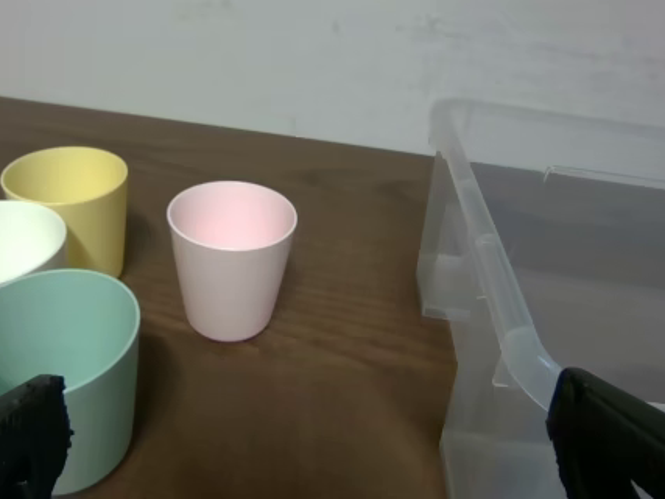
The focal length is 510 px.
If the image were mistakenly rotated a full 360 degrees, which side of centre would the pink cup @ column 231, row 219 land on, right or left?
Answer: Left
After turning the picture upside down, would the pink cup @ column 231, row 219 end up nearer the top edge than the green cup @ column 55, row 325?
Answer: No
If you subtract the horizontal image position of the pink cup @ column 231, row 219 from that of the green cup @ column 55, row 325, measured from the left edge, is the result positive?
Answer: No
